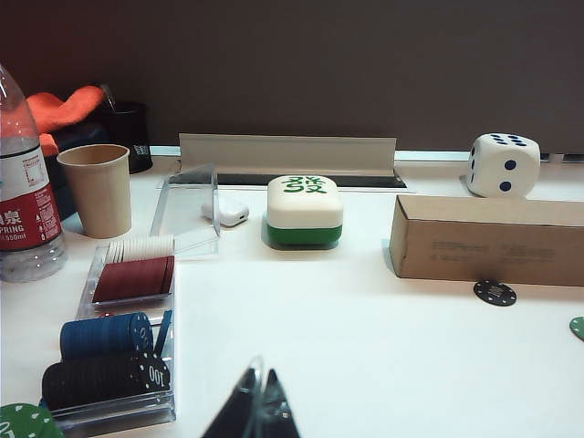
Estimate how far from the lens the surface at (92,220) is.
The camera is 47.2 centimeters from the surface at (92,220).
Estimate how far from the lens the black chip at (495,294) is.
The camera is 40.3 centimeters from the black chip at (495,294).
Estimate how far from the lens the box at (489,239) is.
The camera is 40.4 centimeters from the box at (489,239).
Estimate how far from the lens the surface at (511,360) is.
The camera is 32.7 centimeters from the surface at (511,360).
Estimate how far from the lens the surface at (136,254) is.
The camera is 38.2 centimeters from the surface at (136,254).
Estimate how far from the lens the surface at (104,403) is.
The camera is 25.5 centimeters from the surface at (104,403).
